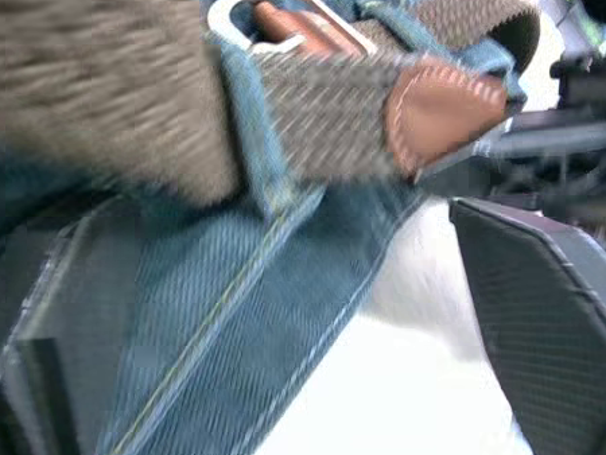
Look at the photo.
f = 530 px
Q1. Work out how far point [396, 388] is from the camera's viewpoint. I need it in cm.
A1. 15.7 centimetres

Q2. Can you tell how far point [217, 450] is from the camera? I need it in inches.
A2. 4.0 inches

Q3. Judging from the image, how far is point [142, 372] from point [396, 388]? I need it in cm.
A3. 9.1 centimetres

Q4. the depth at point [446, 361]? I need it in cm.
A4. 17.6 centimetres

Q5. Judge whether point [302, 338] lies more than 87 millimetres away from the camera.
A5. Yep

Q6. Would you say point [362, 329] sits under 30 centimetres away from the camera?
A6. Yep

